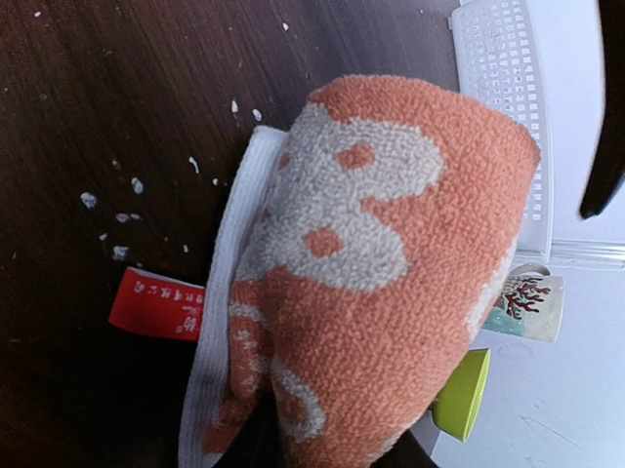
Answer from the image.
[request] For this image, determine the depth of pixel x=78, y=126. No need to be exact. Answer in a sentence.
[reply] That's 6 cm.
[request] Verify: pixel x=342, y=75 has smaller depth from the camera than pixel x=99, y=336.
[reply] No
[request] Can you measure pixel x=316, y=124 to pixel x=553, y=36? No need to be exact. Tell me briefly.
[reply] 61 cm
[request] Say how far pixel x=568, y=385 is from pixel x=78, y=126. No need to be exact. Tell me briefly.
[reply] ~70 cm
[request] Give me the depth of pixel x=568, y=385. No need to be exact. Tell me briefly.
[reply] Depth: 43 cm.
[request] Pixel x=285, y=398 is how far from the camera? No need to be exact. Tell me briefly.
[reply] 6 cm from the camera.
